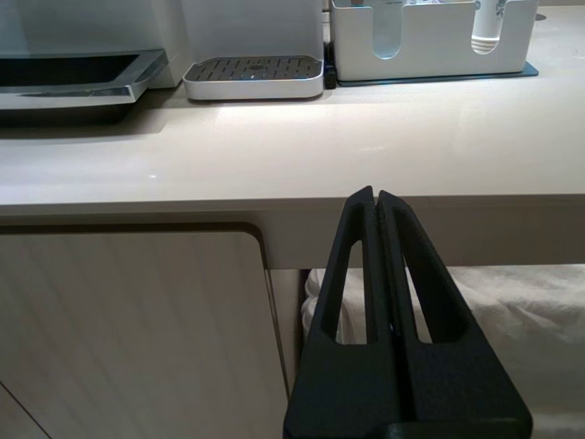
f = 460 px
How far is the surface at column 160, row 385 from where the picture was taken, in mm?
Somewhere near 668 millimetres.
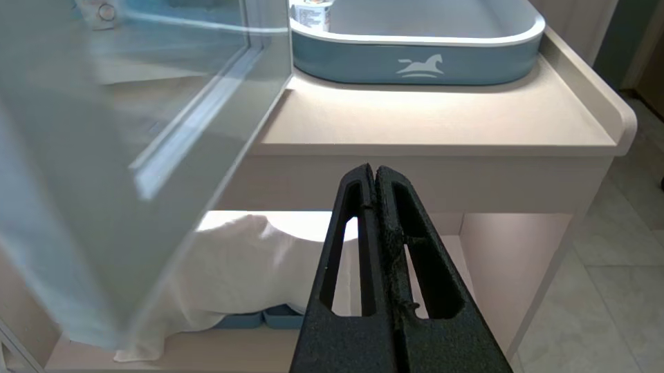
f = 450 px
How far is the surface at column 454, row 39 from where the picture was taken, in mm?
Somewhere near 536 millimetres.
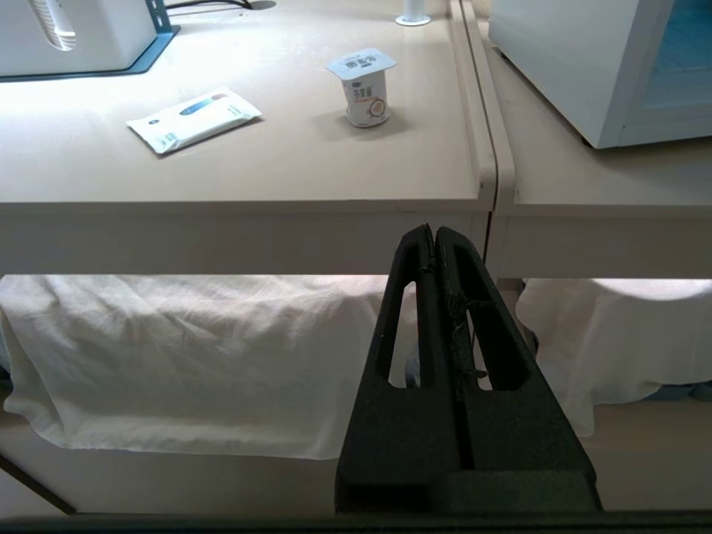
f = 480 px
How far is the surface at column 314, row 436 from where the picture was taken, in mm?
Somewhere near 800 millimetres.
